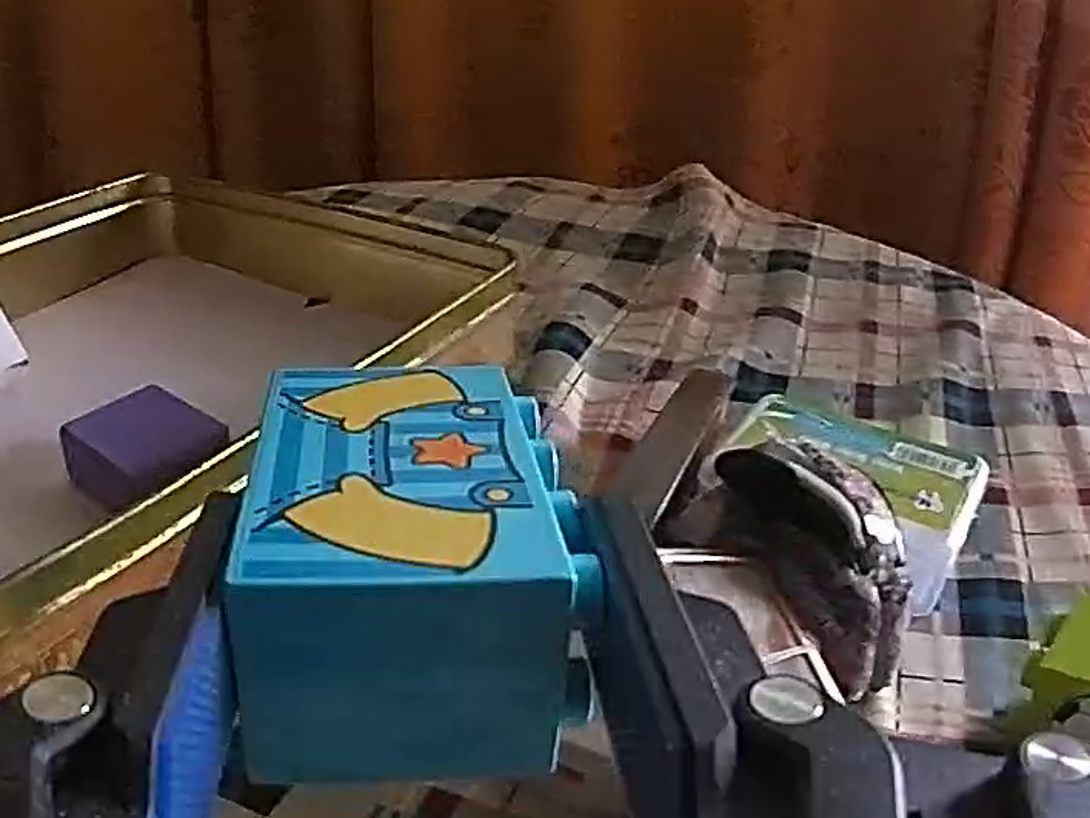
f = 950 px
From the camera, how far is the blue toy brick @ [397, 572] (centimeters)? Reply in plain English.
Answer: Measured from the camera, the blue toy brick @ [397, 572] is 9.9 centimeters away.
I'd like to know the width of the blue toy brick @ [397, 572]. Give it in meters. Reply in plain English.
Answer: In reality, the blue toy brick @ [397, 572] is 0.038 meters wide.
